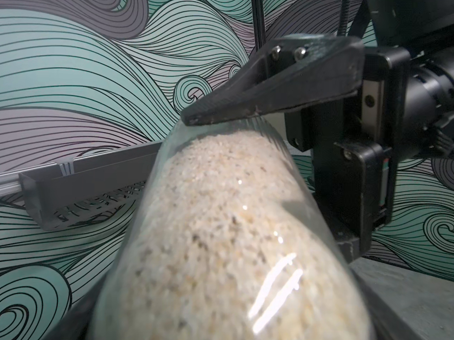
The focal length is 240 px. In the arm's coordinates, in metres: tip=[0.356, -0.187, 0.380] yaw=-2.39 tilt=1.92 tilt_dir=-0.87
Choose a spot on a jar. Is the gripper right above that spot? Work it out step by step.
Jar: pixel (221, 236)
Going straight down, the gripper lands at: (226, 274)
Offset right in the image: about 0.002 m
Offset up in the image: about -0.028 m (measured in the arm's xy plane; from this camera angle, the point appears above the landing spot)
Image right, in the arm's axes = (cos(yaw), sin(yaw)) = (cos(-2.39), sin(-2.39)) = (-0.731, -0.683)
Image up, in the arm's axes = (-sin(yaw), cos(yaw)) = (0.683, -0.731)
Move = offset right * image right + offset up * image up = 0.002 * (-0.731, -0.683) + (-0.028) * (0.683, -0.731) = (-0.021, 0.019) m
Goal = tip + move = (0.356, -0.187) + (-0.021, 0.019) = (0.335, -0.168) m
Distance to move = sqrt((-0.021)^2 + 0.019^2) = 0.028 m
Lined up (within 0.02 m)? 0.028 >= 0.02, so no
